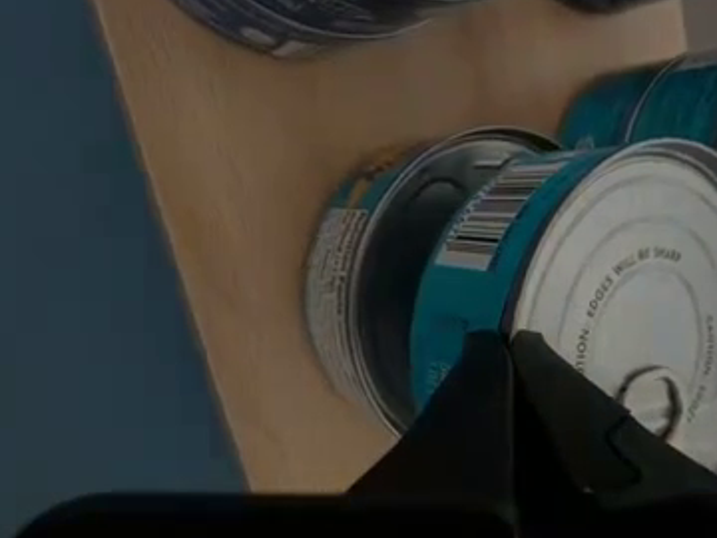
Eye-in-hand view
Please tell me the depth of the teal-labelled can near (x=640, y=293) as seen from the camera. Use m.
That's 0.123m.

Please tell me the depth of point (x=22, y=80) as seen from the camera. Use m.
That's 0.217m.

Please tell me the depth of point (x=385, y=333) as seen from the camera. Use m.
That's 0.151m.

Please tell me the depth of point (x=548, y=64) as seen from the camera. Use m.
That's 0.198m.

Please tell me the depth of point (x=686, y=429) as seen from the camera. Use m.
That's 0.133m.

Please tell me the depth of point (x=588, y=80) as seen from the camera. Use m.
That's 0.206m.

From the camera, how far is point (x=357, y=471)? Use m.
Its depth is about 0.184m.

